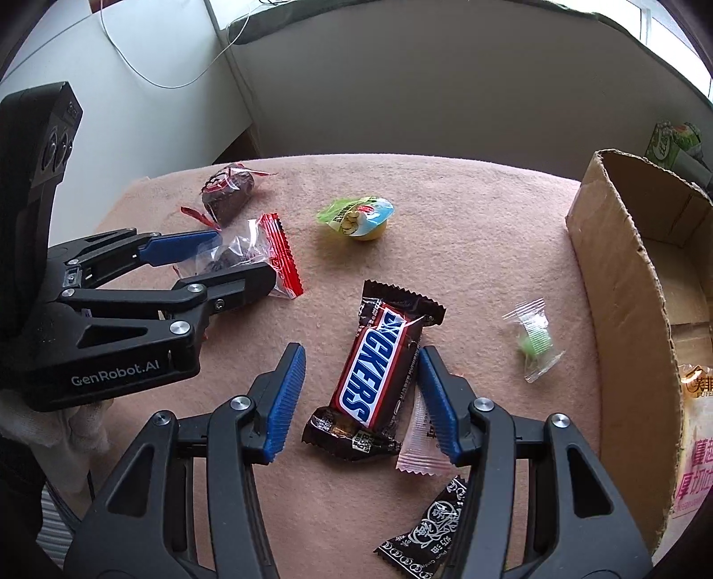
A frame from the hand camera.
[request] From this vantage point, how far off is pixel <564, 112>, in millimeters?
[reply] Approx. 396 millimeters
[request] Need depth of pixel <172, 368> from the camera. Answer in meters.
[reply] Approx. 0.077 meters
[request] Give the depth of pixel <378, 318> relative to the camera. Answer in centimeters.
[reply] Approx. 12.1 centimeters
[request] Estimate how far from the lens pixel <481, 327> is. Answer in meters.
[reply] Approx. 0.126 meters
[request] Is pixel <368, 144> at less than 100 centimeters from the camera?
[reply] Yes
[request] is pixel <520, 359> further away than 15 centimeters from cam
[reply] No
